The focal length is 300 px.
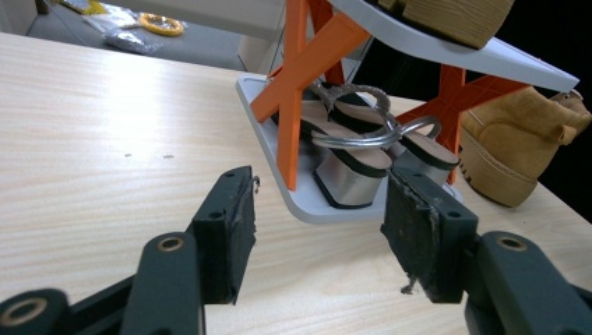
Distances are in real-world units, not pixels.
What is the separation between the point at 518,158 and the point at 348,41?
326 millimetres

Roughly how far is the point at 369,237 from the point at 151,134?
9.16 inches

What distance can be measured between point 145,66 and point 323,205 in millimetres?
293

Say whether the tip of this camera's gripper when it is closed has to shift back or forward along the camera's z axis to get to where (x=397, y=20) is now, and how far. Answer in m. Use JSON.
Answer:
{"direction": "forward", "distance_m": 0.070}

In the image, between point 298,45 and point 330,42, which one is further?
point 298,45

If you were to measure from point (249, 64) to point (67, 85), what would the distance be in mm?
1866

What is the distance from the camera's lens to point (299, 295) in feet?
0.71

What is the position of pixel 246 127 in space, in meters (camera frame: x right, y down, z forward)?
(-0.058, -0.048, 0.358)

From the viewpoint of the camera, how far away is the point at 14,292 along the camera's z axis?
16.2 centimetres

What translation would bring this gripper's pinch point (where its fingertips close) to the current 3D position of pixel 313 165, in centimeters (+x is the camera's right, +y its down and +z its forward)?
(0.9, -1.0, 21.6)

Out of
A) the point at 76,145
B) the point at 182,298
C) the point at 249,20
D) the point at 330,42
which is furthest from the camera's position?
the point at 249,20

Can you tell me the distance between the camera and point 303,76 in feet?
0.86

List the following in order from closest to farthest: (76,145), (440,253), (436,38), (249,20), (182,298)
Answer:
(182,298), (440,253), (436,38), (76,145), (249,20)

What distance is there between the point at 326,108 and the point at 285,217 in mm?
198

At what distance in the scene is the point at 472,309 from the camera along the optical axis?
0.07 m

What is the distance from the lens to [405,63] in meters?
1.48

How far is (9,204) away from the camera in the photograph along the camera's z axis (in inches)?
7.72

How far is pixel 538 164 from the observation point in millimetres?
392

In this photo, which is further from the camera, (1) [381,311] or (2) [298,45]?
(2) [298,45]

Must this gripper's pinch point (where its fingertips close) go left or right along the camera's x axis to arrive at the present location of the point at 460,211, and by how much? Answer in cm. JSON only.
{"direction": "right", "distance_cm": 3.0}

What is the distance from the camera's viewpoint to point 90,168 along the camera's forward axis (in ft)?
0.78

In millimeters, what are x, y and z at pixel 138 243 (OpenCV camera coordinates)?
(-107, 52, 206)

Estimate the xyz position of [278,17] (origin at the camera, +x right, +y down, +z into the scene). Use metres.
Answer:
(-0.094, -0.817, 1.636)

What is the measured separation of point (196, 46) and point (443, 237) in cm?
233.2

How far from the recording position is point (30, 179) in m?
0.21

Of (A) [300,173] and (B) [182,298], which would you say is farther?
(A) [300,173]

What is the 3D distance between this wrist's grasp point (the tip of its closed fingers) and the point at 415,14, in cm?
13.0
